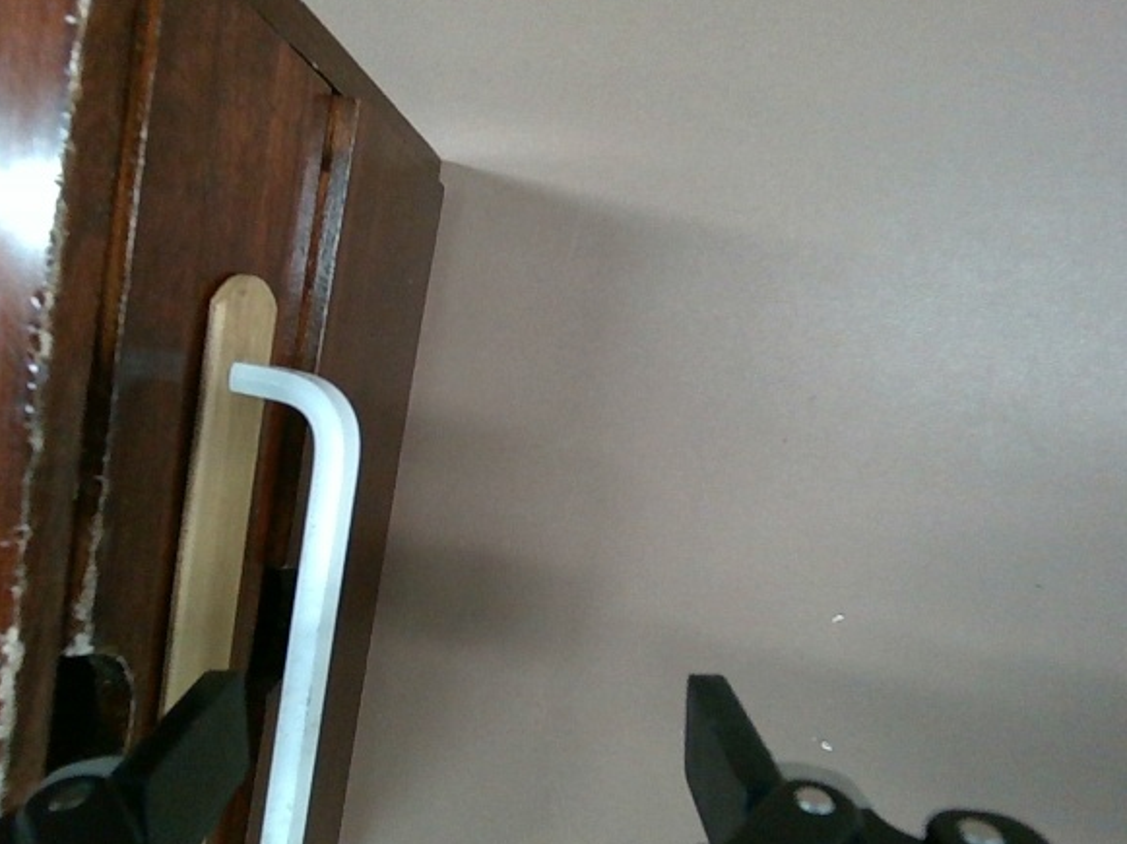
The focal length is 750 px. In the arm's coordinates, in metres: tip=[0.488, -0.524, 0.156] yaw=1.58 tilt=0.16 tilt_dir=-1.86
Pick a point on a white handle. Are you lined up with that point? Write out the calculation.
White handle: at (326, 410)
Spot straight below the gripper: (549, 557)
Gap right in the image ≈ -0.033 m
Gap up in the image ≈ 0.067 m
Image right, in the arm's axes = (cos(yaw), sin(yaw)) = (cos(1.58), sin(1.58)) = (-0.009, 1.000)
Image up, in the arm's axes = (-sin(yaw), cos(yaw)) = (-1.000, -0.009)
Move = gap right * image right + gap up * image up = -0.033 * (-0.009, 1.000) + 0.067 * (-1.000, -0.009) = (-0.067, -0.034) m
Target = tip + move = (0.488, -0.524) + (-0.067, -0.034) = (0.421, -0.558) m
Distance to move = sqrt((-0.067)^2 + (-0.034)^2) = 0.075 m
Lined up (within 0.02 m)? 0.075 >= 0.02, so no
